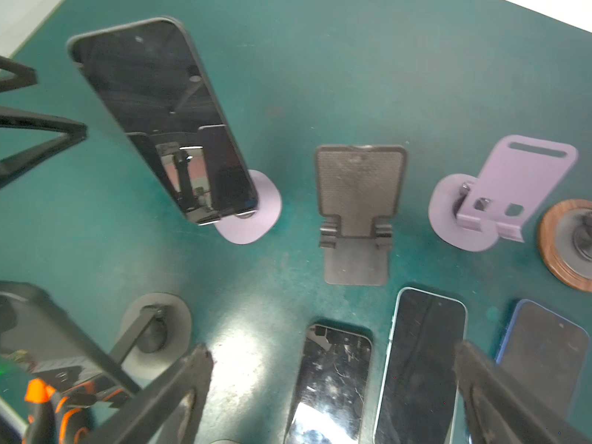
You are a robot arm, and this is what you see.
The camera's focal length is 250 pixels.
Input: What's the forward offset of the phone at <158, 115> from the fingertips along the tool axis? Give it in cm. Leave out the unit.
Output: 13.4
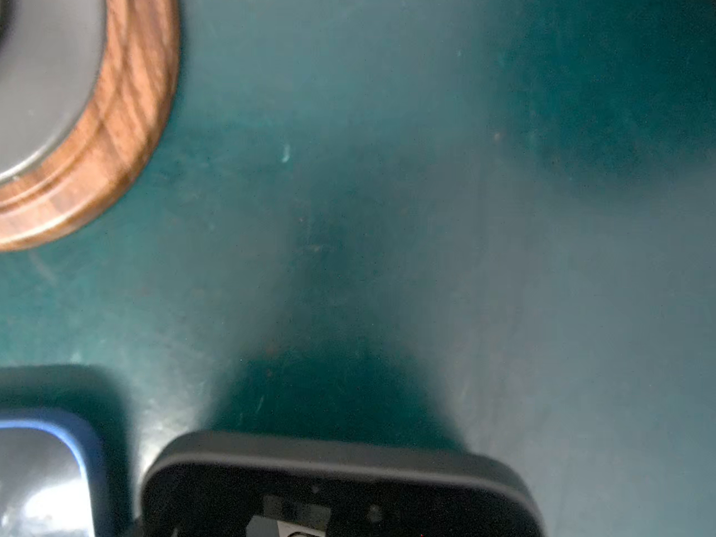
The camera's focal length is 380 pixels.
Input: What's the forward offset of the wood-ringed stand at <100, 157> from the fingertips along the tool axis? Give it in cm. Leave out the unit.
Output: 2.7
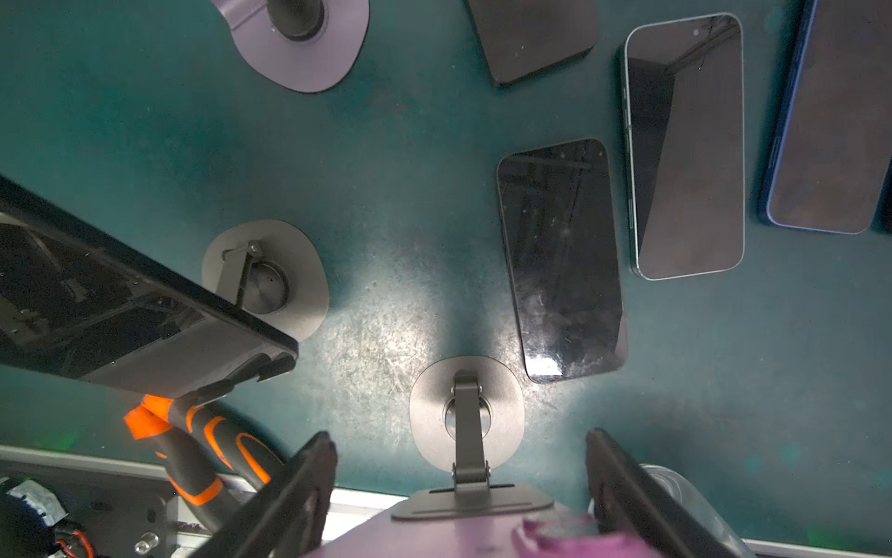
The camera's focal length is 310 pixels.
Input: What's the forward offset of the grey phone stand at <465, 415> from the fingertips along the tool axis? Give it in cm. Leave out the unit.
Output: 7.3
